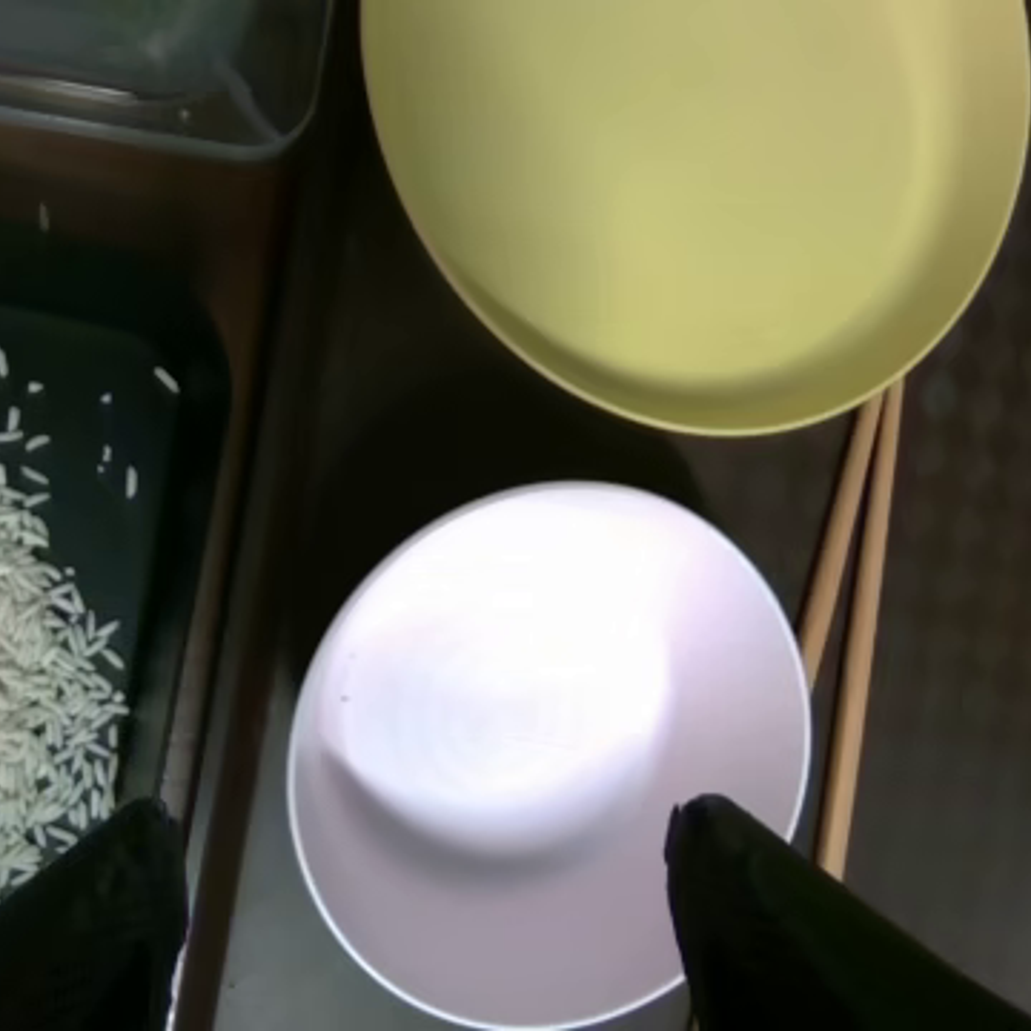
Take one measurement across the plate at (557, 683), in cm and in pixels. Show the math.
True span ≈ 12.2 cm
Edge pixels: (377, 977), (709, 525)
Span in the image = √((709 - 377)² + (977 - 525)²) = 561 px
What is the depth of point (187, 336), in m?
0.220
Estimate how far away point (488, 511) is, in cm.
20.3
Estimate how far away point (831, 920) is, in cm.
6.7
